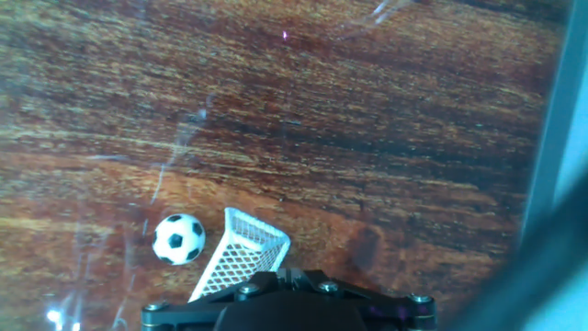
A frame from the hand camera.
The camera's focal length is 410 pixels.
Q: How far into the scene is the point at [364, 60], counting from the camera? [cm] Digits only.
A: 33.1
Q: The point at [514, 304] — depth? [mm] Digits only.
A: 389
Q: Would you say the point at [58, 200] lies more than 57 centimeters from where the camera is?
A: Nope.
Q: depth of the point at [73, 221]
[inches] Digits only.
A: 12.0
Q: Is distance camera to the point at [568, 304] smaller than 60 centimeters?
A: Yep.
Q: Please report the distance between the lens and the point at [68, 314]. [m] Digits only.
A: 0.312
